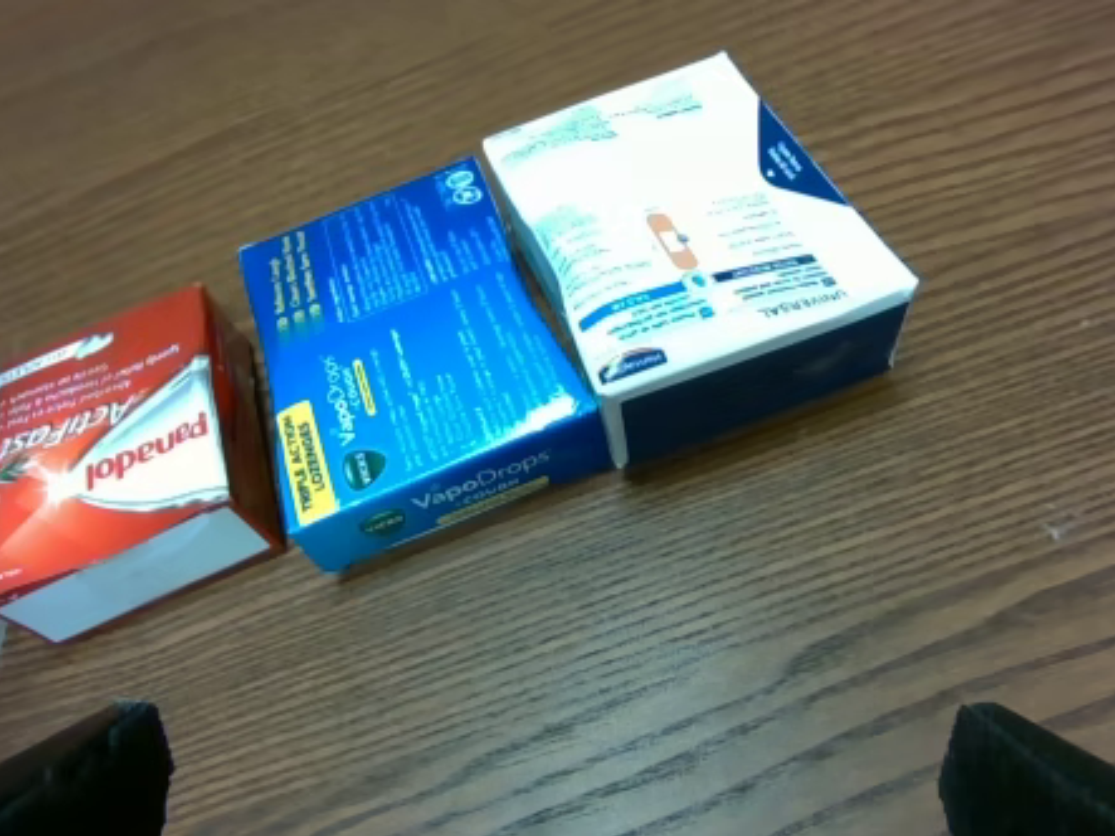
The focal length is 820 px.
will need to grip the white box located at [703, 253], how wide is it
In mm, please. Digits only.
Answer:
78
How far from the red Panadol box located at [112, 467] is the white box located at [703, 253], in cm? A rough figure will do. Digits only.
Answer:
17
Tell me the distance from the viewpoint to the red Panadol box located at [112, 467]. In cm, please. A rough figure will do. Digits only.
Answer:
22
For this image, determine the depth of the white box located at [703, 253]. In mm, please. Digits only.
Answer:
204
